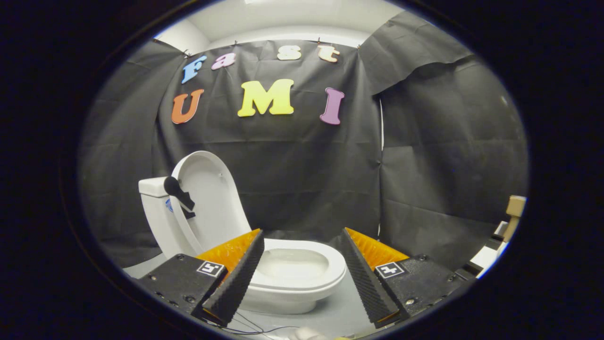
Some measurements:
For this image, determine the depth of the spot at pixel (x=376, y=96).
~34.0in.
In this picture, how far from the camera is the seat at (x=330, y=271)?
~15.2in.
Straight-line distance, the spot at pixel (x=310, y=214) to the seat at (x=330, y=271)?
~28.8in.
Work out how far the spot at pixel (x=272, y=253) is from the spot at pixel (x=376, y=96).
~48.0in.
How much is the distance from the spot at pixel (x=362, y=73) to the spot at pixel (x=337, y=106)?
~16.8in.
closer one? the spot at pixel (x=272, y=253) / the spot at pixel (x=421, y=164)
The spot at pixel (x=272, y=253).
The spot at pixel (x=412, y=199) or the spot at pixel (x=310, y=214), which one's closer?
The spot at pixel (x=412, y=199).
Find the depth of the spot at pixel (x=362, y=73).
~35.2in.
